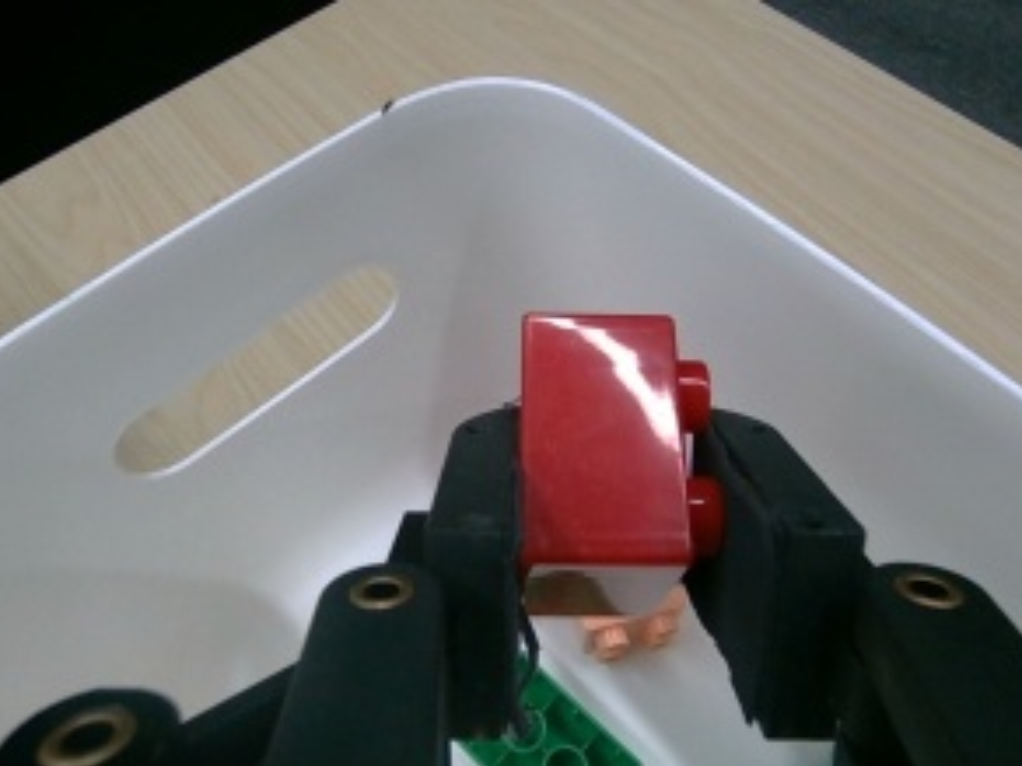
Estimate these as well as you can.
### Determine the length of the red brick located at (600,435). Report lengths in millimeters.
Estimated 40 millimeters.

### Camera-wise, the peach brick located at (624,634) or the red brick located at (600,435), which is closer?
The red brick is nearer the lens.

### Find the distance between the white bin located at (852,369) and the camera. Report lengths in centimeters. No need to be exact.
It's roughly 16 centimeters from the lens.

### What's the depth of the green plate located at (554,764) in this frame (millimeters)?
The camera is 216 millimeters from the green plate located at (554,764).

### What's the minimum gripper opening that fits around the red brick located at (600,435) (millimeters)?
Approximately 21 millimeters.

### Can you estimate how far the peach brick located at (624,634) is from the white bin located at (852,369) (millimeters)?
Straight line: 123 millimeters.

